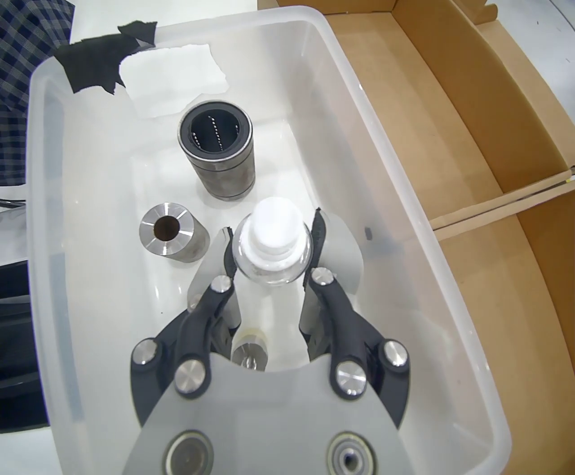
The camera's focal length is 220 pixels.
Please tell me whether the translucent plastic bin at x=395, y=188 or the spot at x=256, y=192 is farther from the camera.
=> the spot at x=256, y=192
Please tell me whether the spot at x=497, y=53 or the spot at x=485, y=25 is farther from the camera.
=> the spot at x=485, y=25
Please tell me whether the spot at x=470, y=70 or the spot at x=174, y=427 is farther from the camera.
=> the spot at x=470, y=70
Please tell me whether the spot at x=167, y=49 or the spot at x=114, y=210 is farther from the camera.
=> the spot at x=114, y=210
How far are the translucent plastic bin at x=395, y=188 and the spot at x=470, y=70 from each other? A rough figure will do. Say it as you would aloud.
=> two hundred forty-four millimetres
